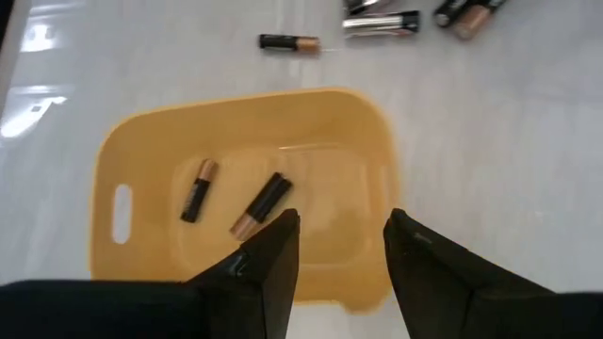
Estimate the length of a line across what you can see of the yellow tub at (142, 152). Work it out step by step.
Real size: about 16.9 cm
Edge pixels: (95, 178), (398, 205)
Size in the image = sqrt((398 - 95)^2 + (205 - 178)^2) = 304 px
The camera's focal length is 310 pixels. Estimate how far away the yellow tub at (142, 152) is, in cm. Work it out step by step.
Distance = focal length * real size / size in the image = 310 * 16.9 / 304 = 17.2 cm
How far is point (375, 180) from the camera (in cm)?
18.8
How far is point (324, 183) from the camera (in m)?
0.195
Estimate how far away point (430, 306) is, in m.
0.071
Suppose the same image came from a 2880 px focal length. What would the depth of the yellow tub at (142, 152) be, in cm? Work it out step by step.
Distance = focal length * real size / size in the image = 2880 * 16.9 / 304 = 160.1 cm
